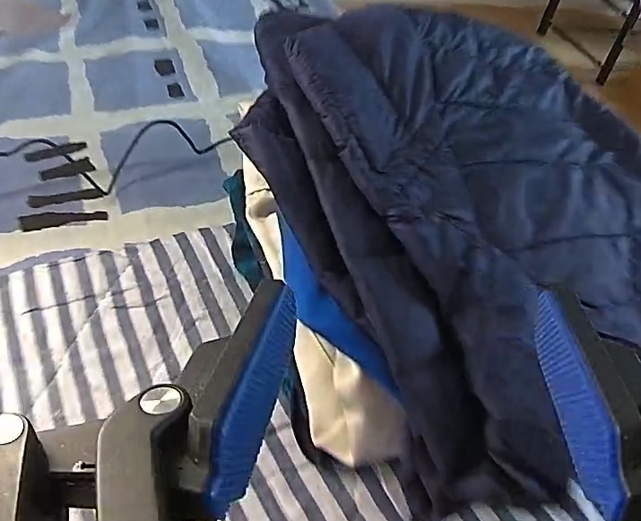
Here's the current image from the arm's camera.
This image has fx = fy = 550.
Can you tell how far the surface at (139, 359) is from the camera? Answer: 0.363 m
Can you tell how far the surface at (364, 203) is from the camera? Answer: 0.264 m
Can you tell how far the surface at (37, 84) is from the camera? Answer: 0.555 m
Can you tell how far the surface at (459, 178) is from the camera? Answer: 0.293 m
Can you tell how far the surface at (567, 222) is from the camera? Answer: 0.302 m
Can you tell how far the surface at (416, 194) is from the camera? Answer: 0.275 m
